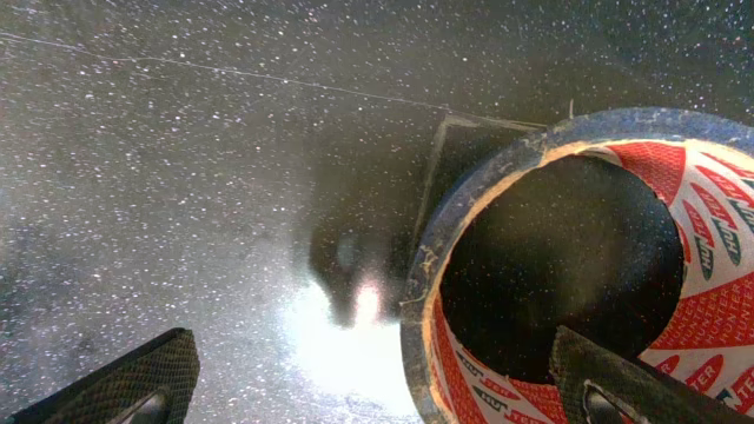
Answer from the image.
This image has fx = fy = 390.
For alignment with the blue tape roll at (x=458, y=220), is a rightward move of the end effector required?
yes
which way in the cam pic up or down so the jaws face the blue tape roll at (x=458, y=220)
Reply in plain English.
Nudge it up.
